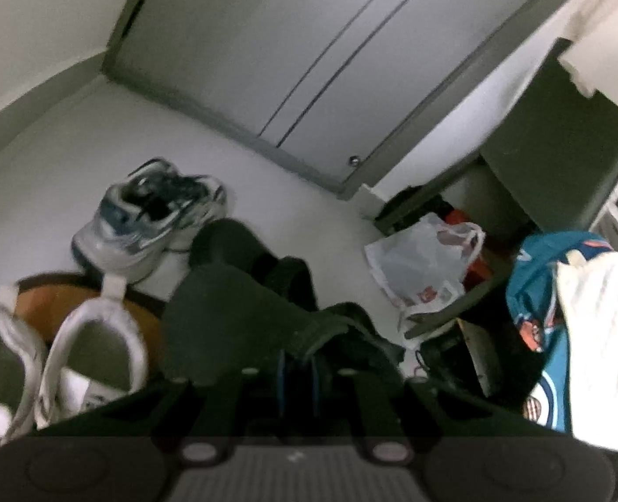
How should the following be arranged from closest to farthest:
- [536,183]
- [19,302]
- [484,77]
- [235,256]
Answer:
1. [19,302]
2. [235,256]
3. [536,183]
4. [484,77]

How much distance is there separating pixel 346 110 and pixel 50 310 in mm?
707

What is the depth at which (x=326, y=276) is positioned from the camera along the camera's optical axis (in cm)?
62.8

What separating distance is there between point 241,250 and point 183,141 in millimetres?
347

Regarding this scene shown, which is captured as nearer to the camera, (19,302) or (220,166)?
(19,302)

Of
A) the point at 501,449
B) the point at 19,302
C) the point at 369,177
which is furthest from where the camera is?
the point at 369,177

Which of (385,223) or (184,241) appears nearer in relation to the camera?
(184,241)

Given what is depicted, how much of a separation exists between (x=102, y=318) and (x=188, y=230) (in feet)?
0.701

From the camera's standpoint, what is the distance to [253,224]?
58.6cm

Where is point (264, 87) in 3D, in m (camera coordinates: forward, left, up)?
(0.671, 0.097, 0.375)

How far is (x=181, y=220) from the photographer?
0.355 m

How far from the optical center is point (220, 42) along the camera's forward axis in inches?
23.00

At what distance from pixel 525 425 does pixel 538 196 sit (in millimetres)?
651

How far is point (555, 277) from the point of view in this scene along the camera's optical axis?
39.1 cm

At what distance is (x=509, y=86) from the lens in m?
0.639

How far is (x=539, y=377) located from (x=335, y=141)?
0.671 meters

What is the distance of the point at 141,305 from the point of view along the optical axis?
0.348 metres

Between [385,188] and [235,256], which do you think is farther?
[385,188]

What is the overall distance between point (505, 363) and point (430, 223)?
416 millimetres

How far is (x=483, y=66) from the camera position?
606 millimetres

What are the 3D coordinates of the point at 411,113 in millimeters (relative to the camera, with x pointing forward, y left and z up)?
(727, -253, 342)

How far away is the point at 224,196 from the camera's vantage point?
1.571 feet

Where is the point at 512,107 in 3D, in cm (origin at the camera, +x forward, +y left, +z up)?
(64.9, -51.6, 37.5)
